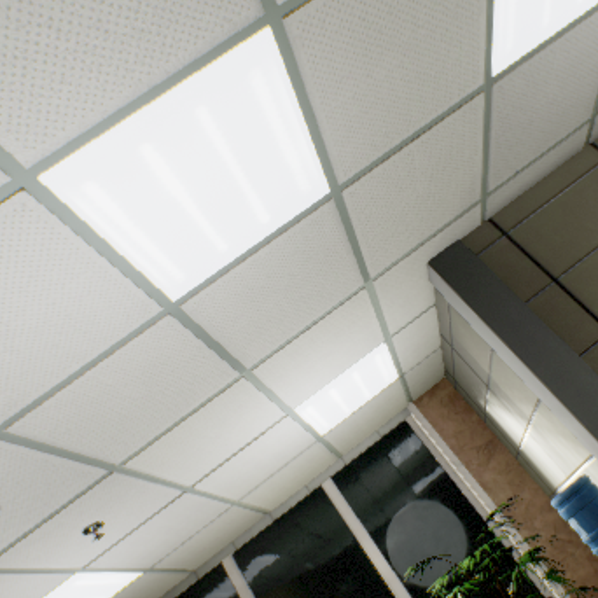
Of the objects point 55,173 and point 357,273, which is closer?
point 55,173

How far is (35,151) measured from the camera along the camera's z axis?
193 cm

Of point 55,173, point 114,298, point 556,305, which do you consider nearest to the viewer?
point 55,173

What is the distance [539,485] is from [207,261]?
4.53 metres

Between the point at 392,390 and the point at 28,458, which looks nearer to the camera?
the point at 28,458

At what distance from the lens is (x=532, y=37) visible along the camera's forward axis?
9.30ft

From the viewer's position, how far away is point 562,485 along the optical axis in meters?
4.65

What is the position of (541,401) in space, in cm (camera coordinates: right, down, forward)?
(170, 72, 371)

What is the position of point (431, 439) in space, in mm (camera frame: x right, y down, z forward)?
(1511, 1598, 6112)

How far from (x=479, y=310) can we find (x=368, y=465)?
3.22 metres

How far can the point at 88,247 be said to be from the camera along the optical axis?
2.31 meters

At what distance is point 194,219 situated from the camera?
2500mm

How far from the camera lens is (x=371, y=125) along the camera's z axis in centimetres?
266

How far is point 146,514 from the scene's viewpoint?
4.41m

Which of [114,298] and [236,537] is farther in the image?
[236,537]

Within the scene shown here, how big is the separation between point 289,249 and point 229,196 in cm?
58

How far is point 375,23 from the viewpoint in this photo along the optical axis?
2.26 metres

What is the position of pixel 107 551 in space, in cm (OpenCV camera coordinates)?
(-147, 199, 450)

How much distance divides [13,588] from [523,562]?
3971mm

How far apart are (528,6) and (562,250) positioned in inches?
67.2

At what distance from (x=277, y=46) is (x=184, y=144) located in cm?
50

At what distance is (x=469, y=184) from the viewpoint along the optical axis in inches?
139

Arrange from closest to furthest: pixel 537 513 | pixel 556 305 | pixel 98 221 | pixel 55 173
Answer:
pixel 55 173
pixel 98 221
pixel 556 305
pixel 537 513
